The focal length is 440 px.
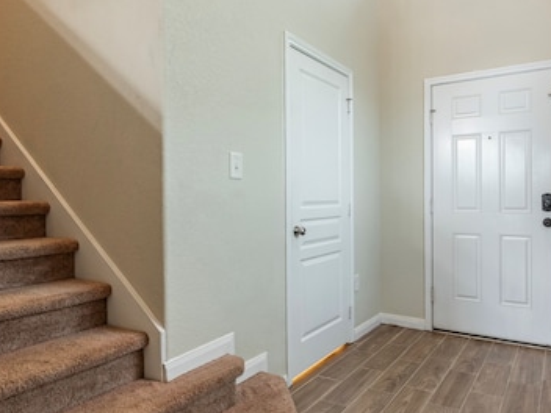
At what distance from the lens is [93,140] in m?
2.15

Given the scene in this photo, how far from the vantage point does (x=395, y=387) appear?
2520 millimetres

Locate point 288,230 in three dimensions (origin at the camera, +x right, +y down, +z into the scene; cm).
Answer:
(9, 14, 260)

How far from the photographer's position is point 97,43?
211 cm

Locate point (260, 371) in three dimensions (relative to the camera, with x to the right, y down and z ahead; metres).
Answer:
(-0.07, 0.89, 2.39)

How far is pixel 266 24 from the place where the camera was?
248 centimetres

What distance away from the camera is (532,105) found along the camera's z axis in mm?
2949

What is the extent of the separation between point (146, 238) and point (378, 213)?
2.25 metres

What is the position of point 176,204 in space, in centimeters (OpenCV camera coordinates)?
(-42, -1, 193)

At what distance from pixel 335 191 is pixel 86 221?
5.29ft

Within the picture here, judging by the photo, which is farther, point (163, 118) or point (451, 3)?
point (451, 3)

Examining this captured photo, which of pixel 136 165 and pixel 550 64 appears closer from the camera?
pixel 136 165

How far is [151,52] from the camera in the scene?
75.0 inches

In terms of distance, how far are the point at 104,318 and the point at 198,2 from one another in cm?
150

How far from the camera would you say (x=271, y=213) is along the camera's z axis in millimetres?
2485

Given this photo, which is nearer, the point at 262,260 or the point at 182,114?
the point at 182,114

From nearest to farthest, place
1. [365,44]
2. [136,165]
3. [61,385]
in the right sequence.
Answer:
1. [61,385]
2. [136,165]
3. [365,44]

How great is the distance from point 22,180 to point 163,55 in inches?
46.0

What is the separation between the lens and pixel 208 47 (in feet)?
6.89

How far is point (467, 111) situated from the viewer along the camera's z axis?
127 inches

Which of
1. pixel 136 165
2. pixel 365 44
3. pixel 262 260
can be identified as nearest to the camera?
pixel 136 165

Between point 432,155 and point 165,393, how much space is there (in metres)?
2.63

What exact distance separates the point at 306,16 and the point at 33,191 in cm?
190
